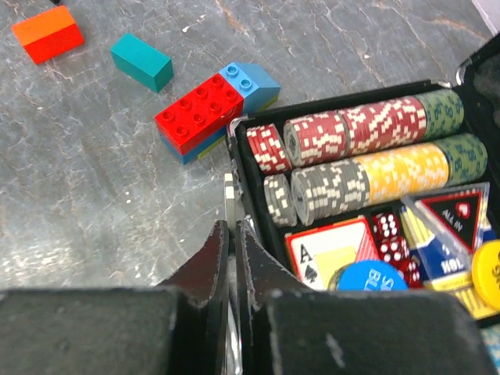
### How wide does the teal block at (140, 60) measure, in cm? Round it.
Approximately 3 cm.

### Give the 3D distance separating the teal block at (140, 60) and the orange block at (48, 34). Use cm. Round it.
Approximately 9 cm.

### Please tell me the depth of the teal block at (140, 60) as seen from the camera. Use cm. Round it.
Approximately 29 cm.

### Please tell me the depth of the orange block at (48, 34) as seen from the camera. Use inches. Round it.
Approximately 12 in.

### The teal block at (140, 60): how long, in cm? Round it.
Approximately 6 cm.

